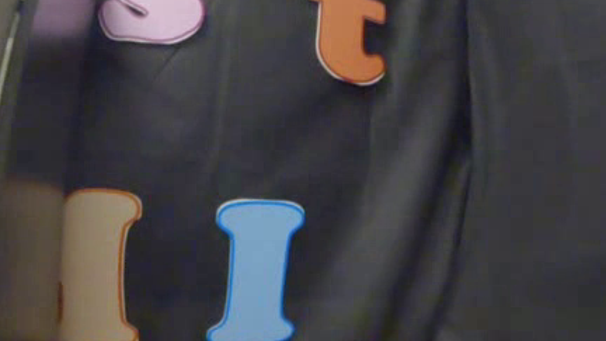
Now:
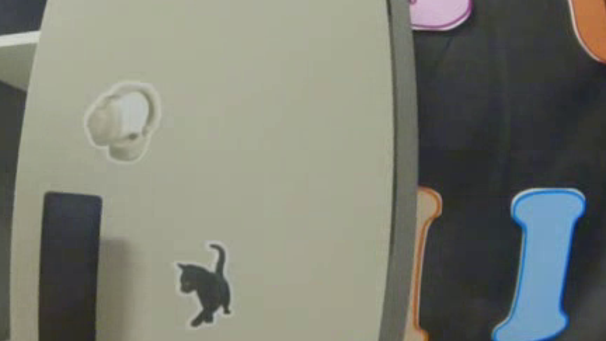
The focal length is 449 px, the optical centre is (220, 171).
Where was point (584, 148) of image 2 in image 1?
[310, 162]
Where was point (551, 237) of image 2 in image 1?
[264, 247]
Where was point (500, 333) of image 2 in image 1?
[215, 336]
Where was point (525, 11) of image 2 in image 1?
[264, 28]
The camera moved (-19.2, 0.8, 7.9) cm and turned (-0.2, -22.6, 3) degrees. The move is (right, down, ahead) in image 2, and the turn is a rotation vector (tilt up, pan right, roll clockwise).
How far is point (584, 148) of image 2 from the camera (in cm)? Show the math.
In image 1: (310, 162)
Lens distortion: too large to triangulate
Estimated depth ~ 61.8 cm
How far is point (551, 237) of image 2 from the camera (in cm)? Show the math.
In image 1: (264, 247)
Lens distortion: too large to triangulate
Estimated depth ~ 63.0 cm
